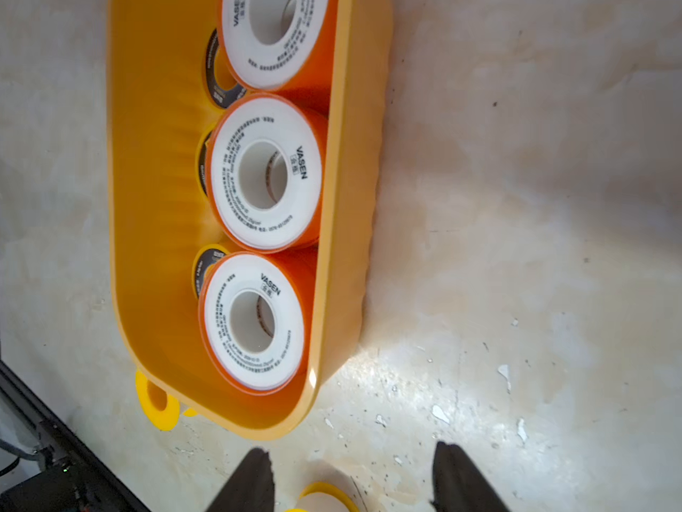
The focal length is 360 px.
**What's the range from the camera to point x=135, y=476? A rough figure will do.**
roughly 38 centimetres

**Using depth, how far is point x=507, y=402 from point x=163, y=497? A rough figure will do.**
roughly 35 centimetres

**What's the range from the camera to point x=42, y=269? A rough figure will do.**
roughly 45 centimetres

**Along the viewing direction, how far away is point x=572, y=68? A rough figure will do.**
roughly 15 centimetres

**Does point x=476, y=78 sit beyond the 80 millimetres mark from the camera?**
yep

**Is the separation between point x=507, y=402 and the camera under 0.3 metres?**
yep

